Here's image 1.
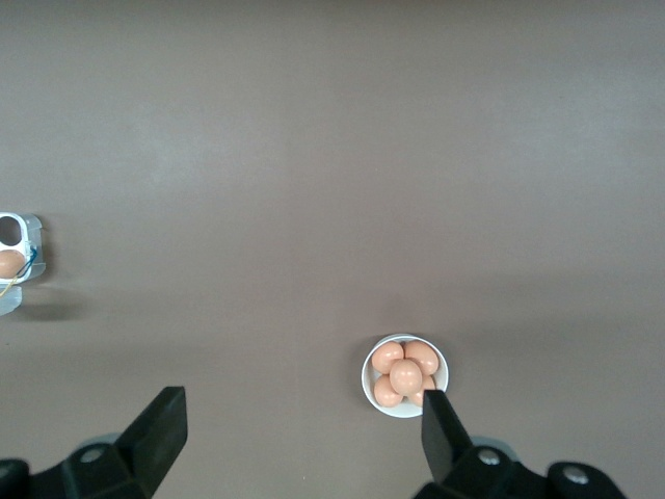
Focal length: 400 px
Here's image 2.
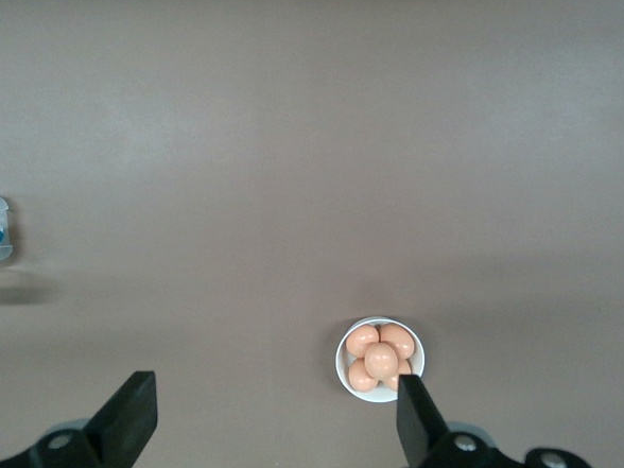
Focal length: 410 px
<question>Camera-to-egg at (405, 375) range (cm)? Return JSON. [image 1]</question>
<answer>{"answer_cm": 51.5}</answer>
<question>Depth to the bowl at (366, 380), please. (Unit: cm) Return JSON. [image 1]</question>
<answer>{"answer_cm": 56.0}</answer>
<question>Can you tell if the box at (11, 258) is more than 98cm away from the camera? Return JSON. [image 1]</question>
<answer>{"answer": false}</answer>
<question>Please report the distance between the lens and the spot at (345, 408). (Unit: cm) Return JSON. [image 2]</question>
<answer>{"answer_cm": 60.6}</answer>
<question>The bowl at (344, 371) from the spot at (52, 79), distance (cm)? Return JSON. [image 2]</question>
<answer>{"answer_cm": 56.5}</answer>
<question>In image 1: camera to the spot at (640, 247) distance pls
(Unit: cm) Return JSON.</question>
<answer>{"answer_cm": 55.7}</answer>
